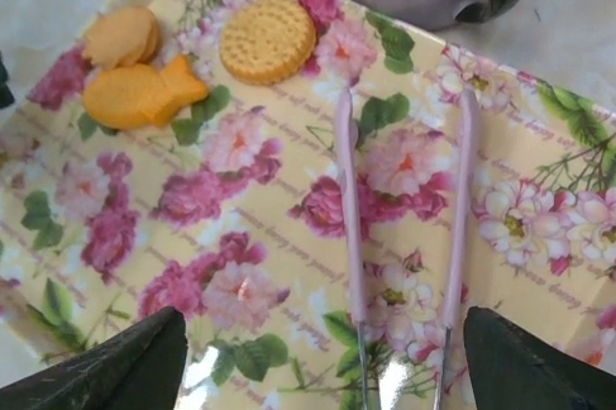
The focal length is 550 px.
Prompt: Tell me if the yellow biscuit near (270,34) would slide into a 2 centimeters opening without touching the sides.
Response: No.

Prompt: Tell me the distance from the viewpoint to the yellow biscuit near (270,34). No need to be exact.
Response: The depth of the yellow biscuit near (270,34) is 26 centimeters.

